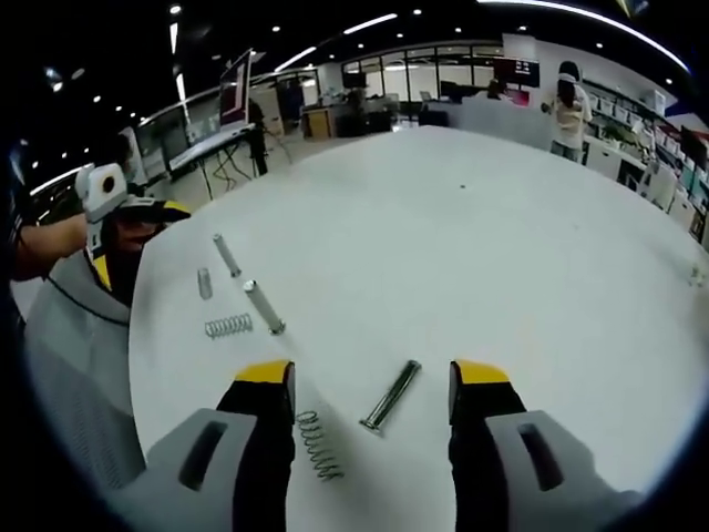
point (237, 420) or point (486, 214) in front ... point (237, 420)
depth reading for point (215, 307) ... 22.7 cm
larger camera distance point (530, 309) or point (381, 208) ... point (381, 208)
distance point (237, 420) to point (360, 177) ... 46.6 cm
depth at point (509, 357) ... 14.8 cm
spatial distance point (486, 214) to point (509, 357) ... 22.4 cm
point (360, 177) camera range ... 46.1 cm
